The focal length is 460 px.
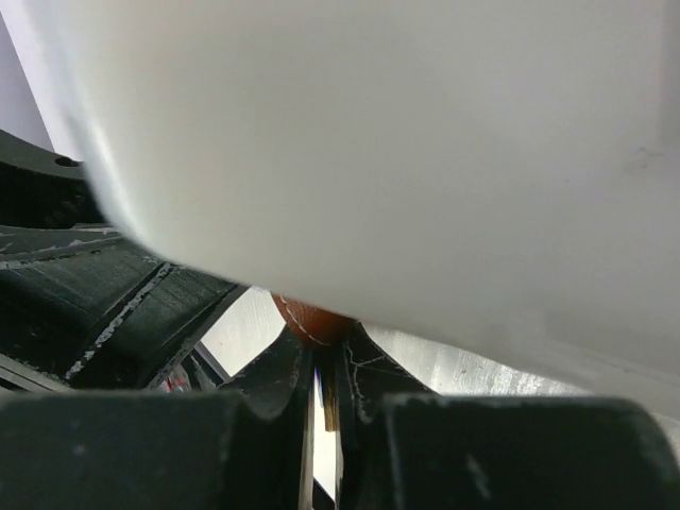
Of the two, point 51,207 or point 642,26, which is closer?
point 642,26

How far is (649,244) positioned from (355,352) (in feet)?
0.191

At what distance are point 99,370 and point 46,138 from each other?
1.971ft

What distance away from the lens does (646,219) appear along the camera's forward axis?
0.079 meters

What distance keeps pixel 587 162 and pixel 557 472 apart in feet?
0.224

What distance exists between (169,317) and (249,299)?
0.103 metres

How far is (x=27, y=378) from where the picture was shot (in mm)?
131

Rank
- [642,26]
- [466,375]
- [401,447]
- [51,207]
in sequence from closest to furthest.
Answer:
1. [401,447]
2. [642,26]
3. [466,375]
4. [51,207]

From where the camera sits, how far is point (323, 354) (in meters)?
0.110

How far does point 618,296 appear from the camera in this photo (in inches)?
3.47

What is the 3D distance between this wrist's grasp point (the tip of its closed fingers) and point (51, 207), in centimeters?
10.8

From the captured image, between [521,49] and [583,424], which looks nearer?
[583,424]

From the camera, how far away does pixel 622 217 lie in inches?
3.23

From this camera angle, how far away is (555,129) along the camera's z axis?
3.37 inches

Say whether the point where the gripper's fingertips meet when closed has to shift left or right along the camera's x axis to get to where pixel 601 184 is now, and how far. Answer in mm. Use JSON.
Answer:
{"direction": "right", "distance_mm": 52}

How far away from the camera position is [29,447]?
0.031 m

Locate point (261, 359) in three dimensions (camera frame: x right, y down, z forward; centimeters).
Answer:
(-1.6, 2.1, 9.4)

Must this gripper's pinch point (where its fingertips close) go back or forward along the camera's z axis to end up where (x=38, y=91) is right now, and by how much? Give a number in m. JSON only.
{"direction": "forward", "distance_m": 0.395}

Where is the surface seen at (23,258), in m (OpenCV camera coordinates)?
(-0.086, 0.001, 0.122)

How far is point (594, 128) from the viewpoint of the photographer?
0.080 meters

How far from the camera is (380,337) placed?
0.516 ft

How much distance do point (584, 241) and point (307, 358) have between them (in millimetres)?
60

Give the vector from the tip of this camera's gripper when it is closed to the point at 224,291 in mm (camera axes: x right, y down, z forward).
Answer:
(-33, -5, 0)

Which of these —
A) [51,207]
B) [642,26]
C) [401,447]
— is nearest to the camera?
[401,447]

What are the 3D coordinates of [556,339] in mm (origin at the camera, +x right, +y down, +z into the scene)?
(48, 19, 103)

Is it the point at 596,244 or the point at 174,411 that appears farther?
the point at 596,244

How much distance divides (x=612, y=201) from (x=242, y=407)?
76 millimetres
